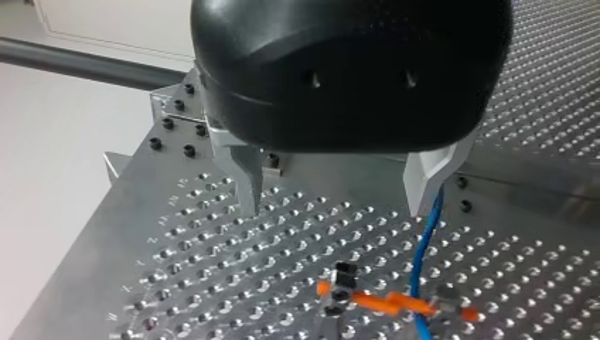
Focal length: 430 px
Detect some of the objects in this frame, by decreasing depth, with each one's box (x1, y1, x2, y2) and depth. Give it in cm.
- black pipe: [0, 37, 185, 91]; 50.2 cm
- black metal bolt: [163, 118, 174, 130]; 39.0 cm
- black metal bolt: [195, 125, 208, 137]; 39.0 cm
- black metal bolt: [149, 137, 163, 150]; 36.8 cm
- black metal bolt: [267, 153, 280, 169]; 36.8 cm
- black metal bolt: [184, 144, 195, 157]; 36.7 cm
- black metal bolt: [331, 290, 350, 302]; 10.2 cm

